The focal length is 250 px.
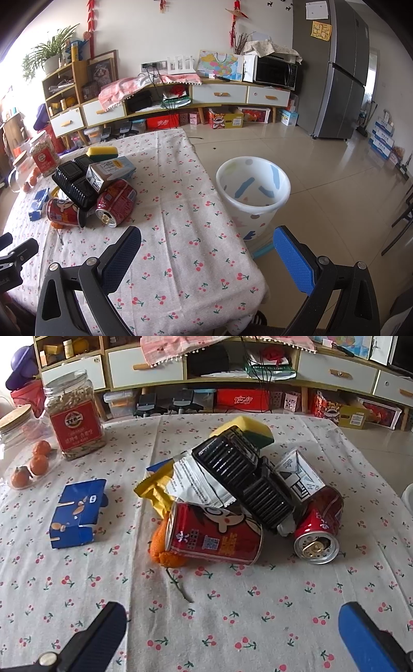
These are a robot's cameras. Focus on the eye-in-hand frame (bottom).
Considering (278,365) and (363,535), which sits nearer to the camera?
(363,535)

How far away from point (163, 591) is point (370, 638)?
204 mm

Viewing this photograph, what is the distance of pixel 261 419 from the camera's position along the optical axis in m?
0.499

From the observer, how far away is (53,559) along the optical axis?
26.5cm

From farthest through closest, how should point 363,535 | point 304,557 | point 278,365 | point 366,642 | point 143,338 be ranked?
point 278,365 > point 143,338 > point 363,535 > point 304,557 > point 366,642

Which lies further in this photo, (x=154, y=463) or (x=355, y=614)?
(x=154, y=463)

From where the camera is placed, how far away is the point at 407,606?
0.197 m

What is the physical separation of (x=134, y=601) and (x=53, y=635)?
99 millimetres

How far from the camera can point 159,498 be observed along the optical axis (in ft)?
0.958

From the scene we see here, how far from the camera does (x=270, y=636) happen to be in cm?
20.0

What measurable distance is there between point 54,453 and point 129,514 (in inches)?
11.17

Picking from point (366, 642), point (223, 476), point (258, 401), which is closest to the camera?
point (366, 642)

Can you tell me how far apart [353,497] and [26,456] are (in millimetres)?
648

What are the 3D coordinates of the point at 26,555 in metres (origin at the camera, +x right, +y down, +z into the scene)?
(-0.243, 0.060, 0.271)

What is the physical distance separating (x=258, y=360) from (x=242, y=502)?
1.158m

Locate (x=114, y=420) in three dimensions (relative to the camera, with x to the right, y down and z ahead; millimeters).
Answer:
(-507, -470, 1278)

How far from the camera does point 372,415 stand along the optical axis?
1238mm

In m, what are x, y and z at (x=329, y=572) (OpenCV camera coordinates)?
(0.133, 0.073, 0.244)

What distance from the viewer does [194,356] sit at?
1.102 meters

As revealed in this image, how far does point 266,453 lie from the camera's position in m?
0.409

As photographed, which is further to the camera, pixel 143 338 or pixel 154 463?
pixel 143 338

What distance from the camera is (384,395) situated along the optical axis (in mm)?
1100

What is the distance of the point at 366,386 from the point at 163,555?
143.1cm
